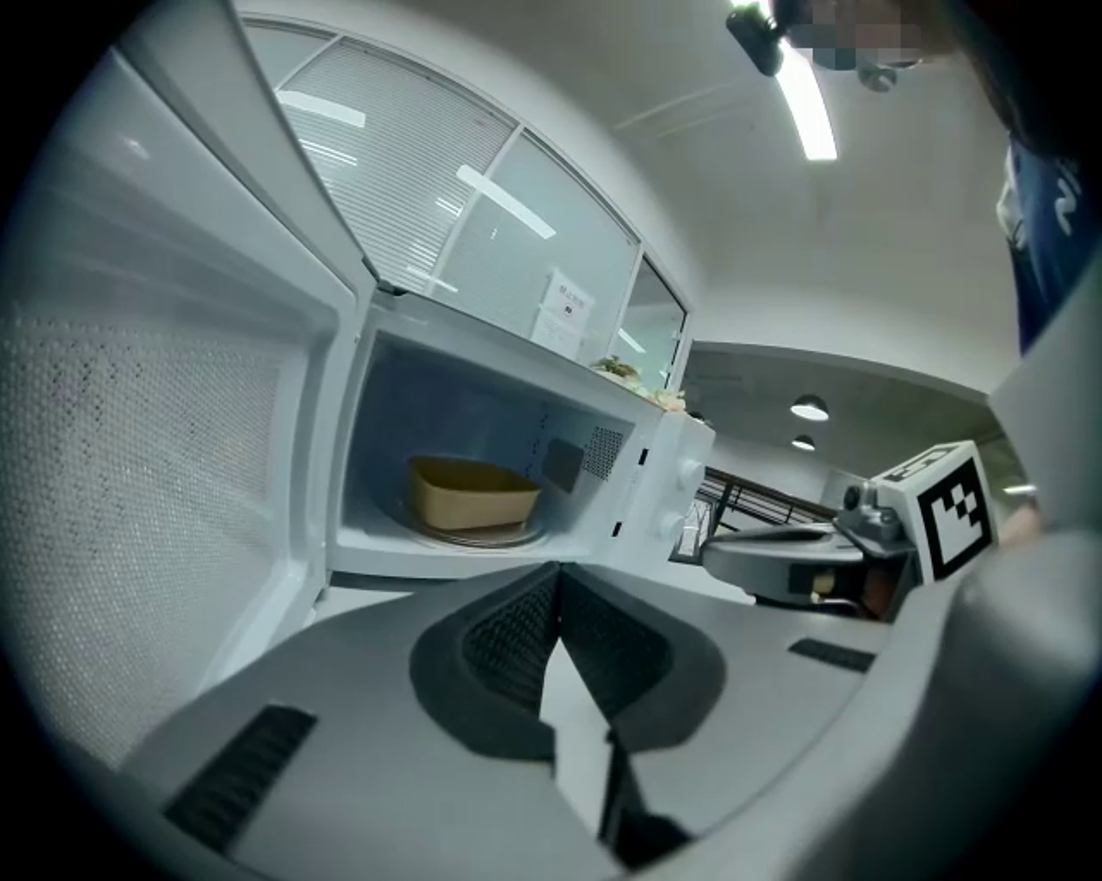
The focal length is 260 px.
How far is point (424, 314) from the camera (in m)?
0.17
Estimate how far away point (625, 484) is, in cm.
32.1
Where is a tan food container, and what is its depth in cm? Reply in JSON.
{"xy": [469, 494], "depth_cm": 25.8}
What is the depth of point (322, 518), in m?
0.15
